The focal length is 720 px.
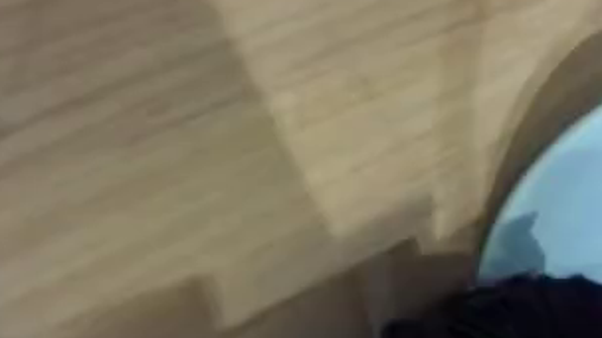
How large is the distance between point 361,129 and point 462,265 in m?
0.052

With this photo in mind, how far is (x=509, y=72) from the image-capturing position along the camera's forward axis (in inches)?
6.82

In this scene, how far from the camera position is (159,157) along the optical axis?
115 millimetres

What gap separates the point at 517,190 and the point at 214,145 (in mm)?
93

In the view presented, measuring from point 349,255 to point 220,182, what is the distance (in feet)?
0.134

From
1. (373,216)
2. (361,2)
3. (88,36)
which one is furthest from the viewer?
(373,216)

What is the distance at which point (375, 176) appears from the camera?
0.496ft

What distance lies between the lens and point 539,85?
182mm

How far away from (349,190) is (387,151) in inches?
0.48

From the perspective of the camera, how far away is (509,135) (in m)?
0.177

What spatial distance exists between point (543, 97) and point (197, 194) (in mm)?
102

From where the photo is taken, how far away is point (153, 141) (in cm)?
11.4

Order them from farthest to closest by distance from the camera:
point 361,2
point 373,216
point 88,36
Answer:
point 373,216, point 361,2, point 88,36

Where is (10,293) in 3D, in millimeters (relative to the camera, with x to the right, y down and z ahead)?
(-41, 18, 105)

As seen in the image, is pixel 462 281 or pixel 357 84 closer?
pixel 357 84

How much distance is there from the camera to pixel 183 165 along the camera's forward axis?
119mm

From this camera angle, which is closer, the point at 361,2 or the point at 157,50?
the point at 157,50

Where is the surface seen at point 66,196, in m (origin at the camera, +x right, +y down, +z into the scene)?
(-0.033, 0.004, 0.107)

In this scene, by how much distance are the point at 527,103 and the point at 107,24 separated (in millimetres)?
112

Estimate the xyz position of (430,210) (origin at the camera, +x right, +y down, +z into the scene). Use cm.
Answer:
(3.1, 1.0, 16.8)

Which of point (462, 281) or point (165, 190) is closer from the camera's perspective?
point (165, 190)

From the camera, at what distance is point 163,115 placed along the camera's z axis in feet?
0.373

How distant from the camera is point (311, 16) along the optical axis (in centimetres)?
12.7
